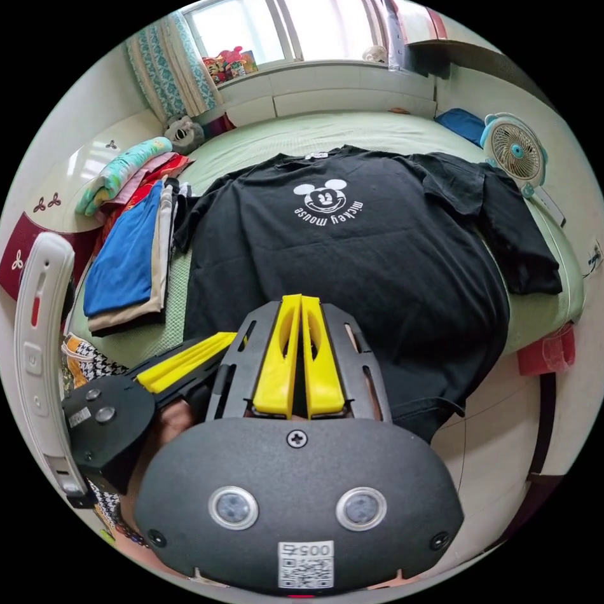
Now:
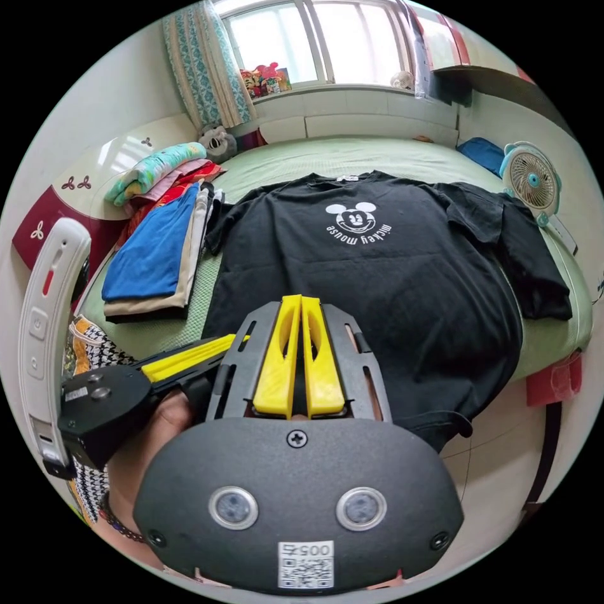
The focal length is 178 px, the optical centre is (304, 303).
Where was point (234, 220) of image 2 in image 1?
[200, 214]
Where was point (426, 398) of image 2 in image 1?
[407, 382]
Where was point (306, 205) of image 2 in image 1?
[274, 188]
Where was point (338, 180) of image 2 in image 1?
[306, 158]
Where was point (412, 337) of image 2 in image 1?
[388, 320]
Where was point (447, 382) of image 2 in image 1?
[429, 363]
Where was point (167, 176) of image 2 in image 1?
[134, 176]
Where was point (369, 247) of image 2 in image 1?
[339, 226]
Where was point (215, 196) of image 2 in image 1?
[180, 191]
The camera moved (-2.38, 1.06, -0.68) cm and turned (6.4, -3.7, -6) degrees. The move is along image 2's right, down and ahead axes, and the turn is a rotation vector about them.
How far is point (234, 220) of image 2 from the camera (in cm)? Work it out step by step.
Match in image 1: (200, 214)
Lens distortion: too large to triangulate
Estimated depth ≈ 35.2 cm
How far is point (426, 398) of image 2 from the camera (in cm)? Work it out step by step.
Match in image 1: (407, 382)
Lens distortion: too large to triangulate
Estimated depth ≈ 16.4 cm
